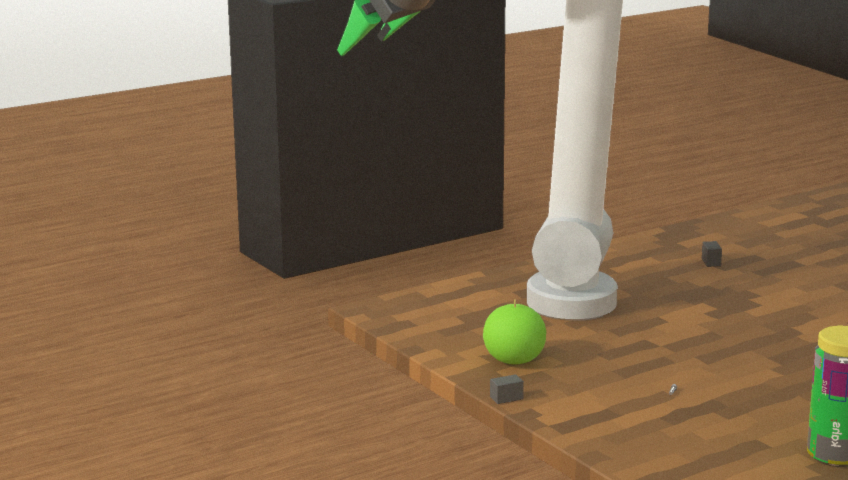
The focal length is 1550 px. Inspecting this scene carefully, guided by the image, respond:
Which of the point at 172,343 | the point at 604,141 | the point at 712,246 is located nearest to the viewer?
the point at 604,141

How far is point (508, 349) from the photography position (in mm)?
1964

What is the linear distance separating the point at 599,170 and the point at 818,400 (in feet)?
1.671

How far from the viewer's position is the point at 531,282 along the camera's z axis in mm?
2181

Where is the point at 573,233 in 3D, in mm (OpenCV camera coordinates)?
(202, -9, 2104)

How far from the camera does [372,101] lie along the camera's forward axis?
4.357 meters

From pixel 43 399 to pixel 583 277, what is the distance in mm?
1892

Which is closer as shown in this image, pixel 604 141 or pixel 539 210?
pixel 604 141

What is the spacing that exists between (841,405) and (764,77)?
508.0 cm

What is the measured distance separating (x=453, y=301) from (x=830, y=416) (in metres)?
0.653

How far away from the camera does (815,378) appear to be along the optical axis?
171.7 cm

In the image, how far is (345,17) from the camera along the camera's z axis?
4233 millimetres

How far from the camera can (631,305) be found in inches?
86.25

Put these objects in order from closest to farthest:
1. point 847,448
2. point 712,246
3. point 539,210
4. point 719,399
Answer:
point 847,448 → point 719,399 → point 712,246 → point 539,210

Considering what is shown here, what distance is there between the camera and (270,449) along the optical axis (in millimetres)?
3374

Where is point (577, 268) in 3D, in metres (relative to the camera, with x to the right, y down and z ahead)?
(0.209, 0.039, 2.118)

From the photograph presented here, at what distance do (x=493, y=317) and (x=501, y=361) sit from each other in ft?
0.191

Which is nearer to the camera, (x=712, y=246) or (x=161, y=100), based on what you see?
(x=712, y=246)

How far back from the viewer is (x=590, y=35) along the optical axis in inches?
79.76

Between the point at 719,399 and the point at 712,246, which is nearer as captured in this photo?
the point at 719,399

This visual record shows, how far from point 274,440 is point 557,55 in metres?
3.948

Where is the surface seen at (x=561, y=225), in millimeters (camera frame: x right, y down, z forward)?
(186, -20, 2104)

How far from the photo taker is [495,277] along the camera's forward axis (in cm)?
229.9
